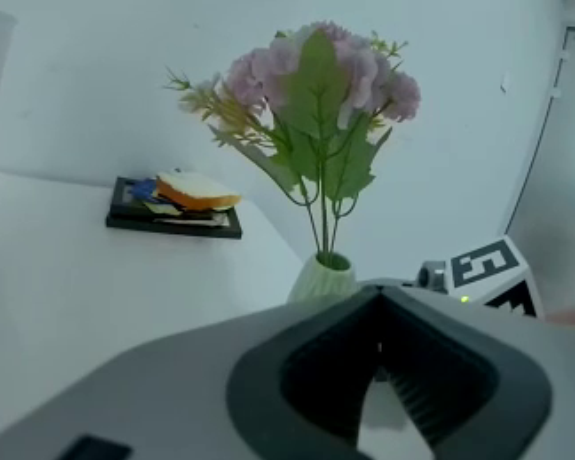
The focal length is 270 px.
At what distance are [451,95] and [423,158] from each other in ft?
0.874

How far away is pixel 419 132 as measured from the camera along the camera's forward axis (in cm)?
76.1

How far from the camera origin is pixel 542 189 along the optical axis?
140.1 cm

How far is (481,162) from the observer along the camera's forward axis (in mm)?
1054

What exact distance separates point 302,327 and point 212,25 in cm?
52.1

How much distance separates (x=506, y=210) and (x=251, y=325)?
84.04 inches

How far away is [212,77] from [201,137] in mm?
116

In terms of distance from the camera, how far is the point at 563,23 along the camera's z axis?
864 millimetres

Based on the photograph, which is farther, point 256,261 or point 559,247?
point 559,247

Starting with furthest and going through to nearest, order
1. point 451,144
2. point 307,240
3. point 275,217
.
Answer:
point 451,144 → point 307,240 → point 275,217

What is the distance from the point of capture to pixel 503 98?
902 mm

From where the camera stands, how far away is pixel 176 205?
0.433m

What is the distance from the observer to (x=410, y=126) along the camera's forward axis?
73.1 cm

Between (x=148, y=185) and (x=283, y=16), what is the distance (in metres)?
0.403

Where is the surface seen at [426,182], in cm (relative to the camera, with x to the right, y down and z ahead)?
(51.9, -16.5, 90.6)

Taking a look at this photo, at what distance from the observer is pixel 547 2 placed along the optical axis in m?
0.703

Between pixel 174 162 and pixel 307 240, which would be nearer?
pixel 174 162

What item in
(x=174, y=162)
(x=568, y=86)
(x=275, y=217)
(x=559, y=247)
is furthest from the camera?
(x=559, y=247)

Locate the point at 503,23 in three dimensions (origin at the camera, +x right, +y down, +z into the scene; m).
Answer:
(0.885, -0.857, 0.658)

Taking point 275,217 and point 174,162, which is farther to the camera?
point 275,217

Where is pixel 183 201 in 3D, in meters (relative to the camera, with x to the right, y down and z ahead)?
(-0.160, -0.039, 0.426)

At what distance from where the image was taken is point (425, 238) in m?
1.104

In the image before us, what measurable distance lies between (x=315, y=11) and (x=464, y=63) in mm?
644
